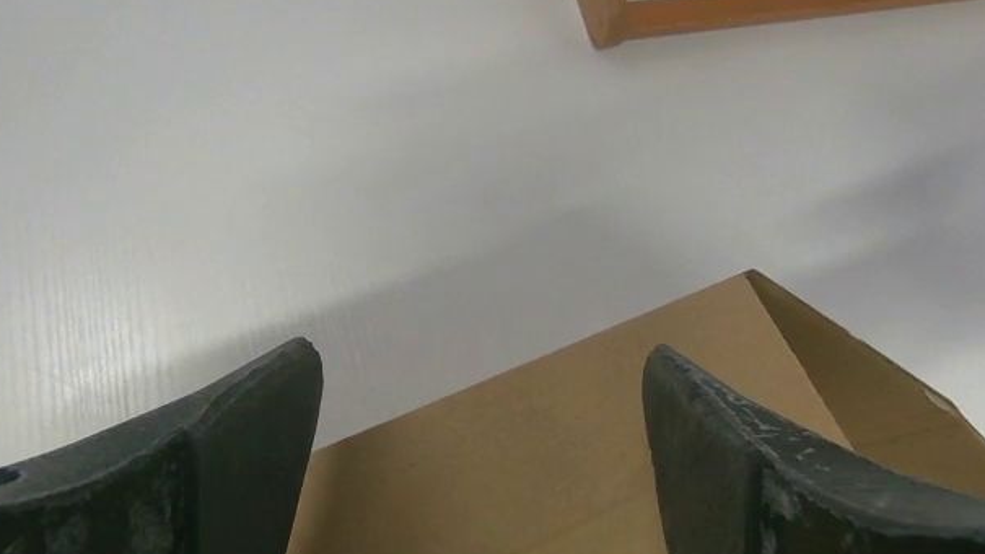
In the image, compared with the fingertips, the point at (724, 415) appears lower.
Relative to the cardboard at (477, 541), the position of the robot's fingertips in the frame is higher.
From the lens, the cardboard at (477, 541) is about 15.0 centimetres away.
